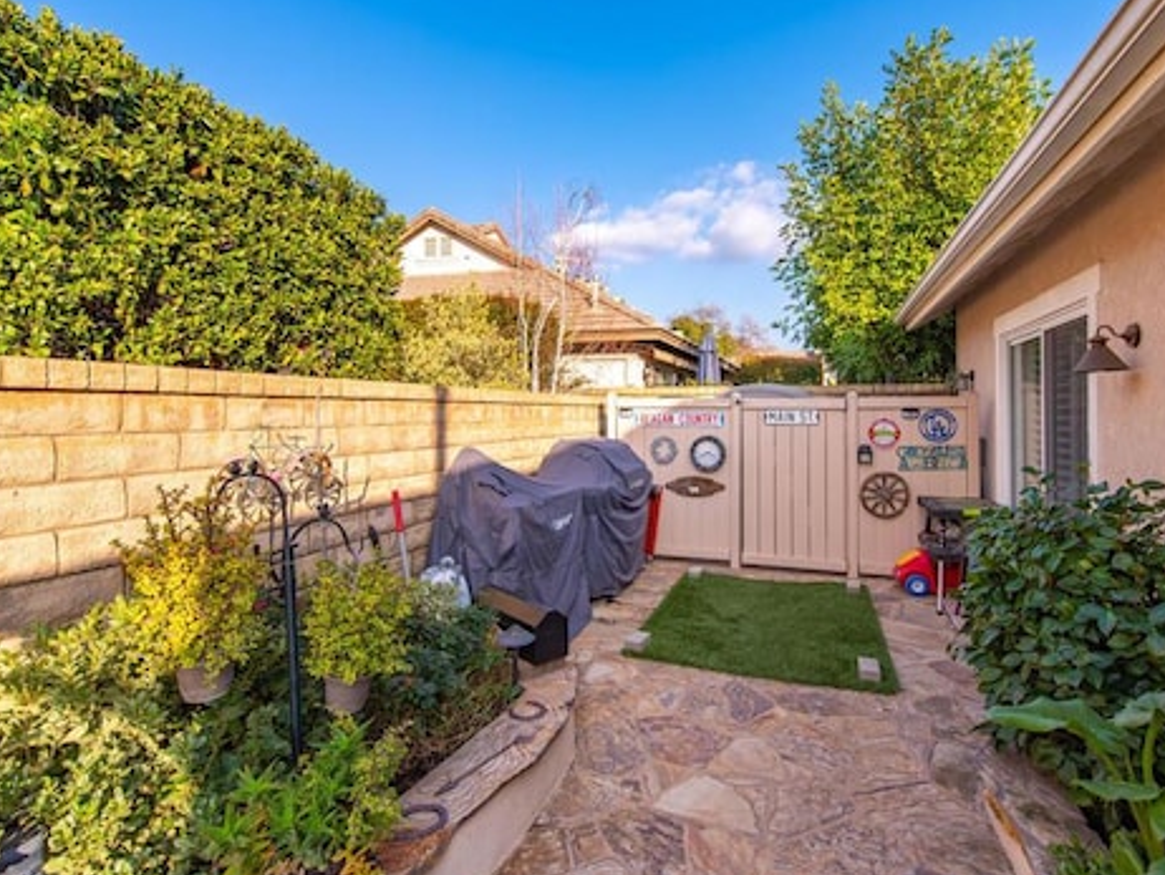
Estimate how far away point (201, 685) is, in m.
2.02
